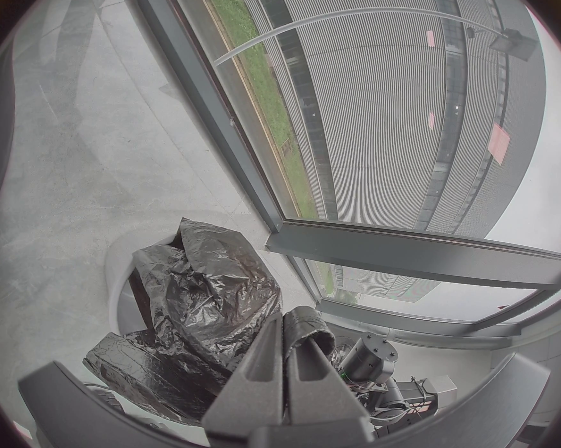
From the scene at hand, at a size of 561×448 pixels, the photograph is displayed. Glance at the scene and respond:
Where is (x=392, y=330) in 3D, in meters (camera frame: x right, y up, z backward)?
(1.408, -1.320, -1.593)

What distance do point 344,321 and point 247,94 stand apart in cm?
235.4

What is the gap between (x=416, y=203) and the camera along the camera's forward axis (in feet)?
1.659

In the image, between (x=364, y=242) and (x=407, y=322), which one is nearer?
(x=364, y=242)

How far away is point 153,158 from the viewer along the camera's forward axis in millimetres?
327

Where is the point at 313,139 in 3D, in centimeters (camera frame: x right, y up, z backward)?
(10.4, 26.4, -48.2)

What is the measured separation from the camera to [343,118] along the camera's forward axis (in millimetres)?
403

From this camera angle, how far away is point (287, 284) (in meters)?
1.077

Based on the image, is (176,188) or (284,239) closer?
(176,188)

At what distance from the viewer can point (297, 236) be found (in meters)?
0.757

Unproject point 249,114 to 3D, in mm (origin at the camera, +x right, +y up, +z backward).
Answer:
(-96, 339, -456)

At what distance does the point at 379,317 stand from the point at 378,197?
1.751 meters

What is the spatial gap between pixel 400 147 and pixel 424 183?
0.520ft

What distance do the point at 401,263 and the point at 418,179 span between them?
0.309 m

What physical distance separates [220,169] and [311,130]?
12.25 inches

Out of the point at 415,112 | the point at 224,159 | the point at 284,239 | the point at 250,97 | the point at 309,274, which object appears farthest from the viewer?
the point at 309,274

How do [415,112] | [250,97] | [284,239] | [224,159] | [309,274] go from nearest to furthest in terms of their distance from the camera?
[415,112] → [250,97] → [224,159] → [284,239] → [309,274]

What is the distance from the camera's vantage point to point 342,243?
663 millimetres

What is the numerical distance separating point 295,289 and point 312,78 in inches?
49.03

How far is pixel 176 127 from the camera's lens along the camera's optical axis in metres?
0.361

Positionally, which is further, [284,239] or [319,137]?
[284,239]

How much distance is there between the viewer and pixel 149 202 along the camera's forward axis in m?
0.336

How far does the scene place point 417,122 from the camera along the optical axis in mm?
323
